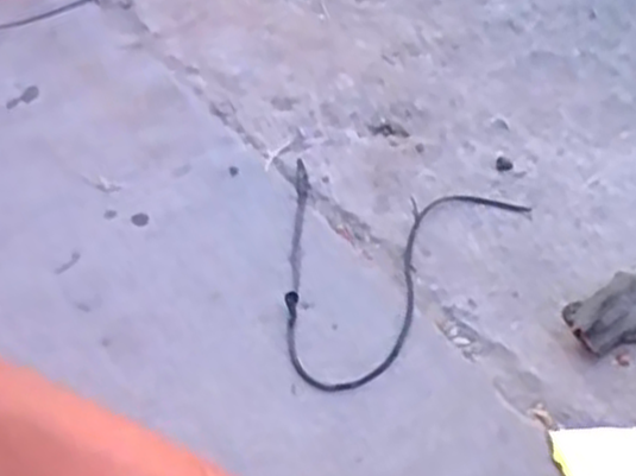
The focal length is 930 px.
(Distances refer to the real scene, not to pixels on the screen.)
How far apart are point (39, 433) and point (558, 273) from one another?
28.54 inches

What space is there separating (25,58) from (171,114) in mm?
215

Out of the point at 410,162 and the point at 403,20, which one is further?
the point at 403,20

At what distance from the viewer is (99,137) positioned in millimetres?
1036

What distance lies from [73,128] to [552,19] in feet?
2.08

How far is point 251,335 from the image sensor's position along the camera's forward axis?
35.38 inches

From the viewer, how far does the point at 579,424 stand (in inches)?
33.52

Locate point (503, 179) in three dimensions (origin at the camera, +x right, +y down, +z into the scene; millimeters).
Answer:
(210, -66, 1042)

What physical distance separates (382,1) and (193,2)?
24.3 centimetres

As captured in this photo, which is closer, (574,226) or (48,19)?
(574,226)

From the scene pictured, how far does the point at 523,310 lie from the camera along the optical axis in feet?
3.02

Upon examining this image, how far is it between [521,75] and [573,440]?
51.8 cm

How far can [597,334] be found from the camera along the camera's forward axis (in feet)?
2.92

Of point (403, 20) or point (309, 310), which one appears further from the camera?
point (403, 20)

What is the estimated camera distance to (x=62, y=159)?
3.355 feet

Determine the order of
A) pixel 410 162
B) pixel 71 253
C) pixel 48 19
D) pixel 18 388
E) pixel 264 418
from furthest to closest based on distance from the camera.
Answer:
pixel 48 19
pixel 410 162
pixel 71 253
pixel 264 418
pixel 18 388

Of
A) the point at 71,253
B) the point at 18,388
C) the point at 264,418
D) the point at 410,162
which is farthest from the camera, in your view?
the point at 410,162

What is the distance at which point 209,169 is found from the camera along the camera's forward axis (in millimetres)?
1020

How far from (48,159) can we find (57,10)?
265 mm

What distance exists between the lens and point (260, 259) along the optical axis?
94.8 centimetres

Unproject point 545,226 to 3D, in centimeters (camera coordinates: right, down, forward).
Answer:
(24.6, -1.3, 99.3)

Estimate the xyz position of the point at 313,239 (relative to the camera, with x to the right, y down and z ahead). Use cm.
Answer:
(-0.4, 0.1, 96.5)

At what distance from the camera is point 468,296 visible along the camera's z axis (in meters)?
0.93
